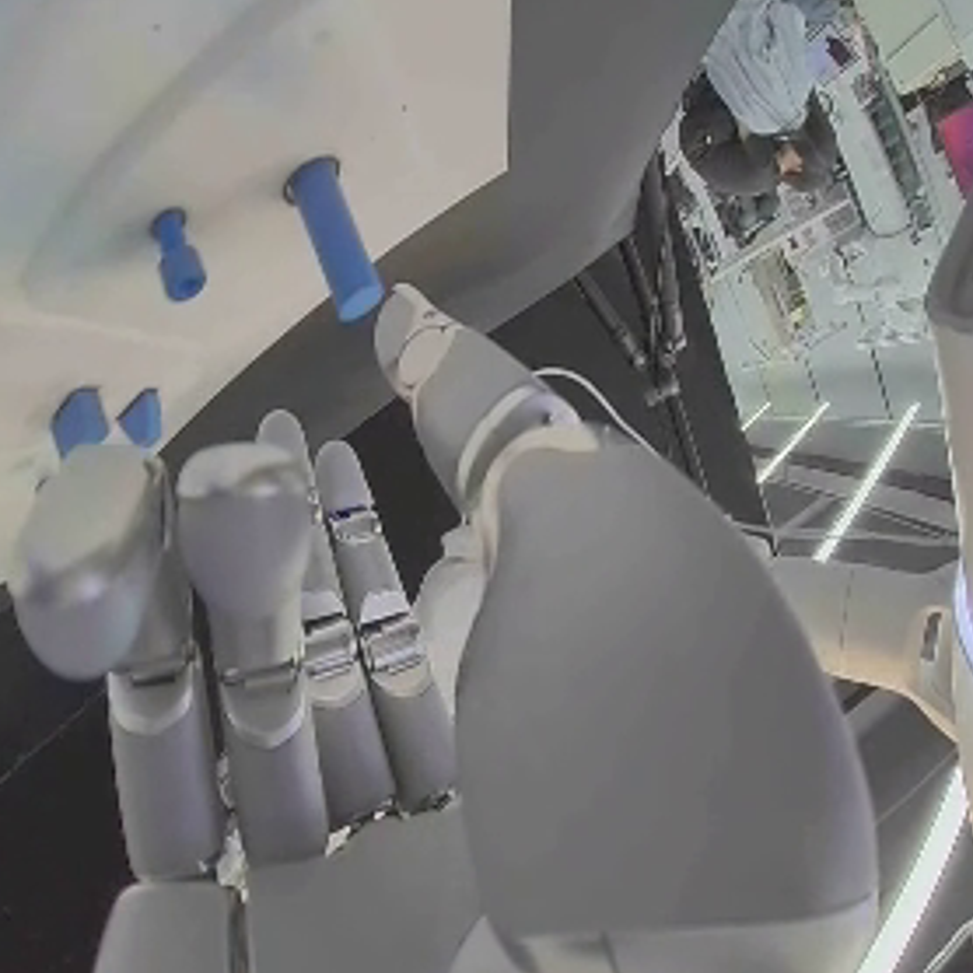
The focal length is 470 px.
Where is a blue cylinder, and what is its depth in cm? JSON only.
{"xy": [313, 187], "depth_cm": 13.1}
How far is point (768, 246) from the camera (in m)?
2.743
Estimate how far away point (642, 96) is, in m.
0.224
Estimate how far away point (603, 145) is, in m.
0.265
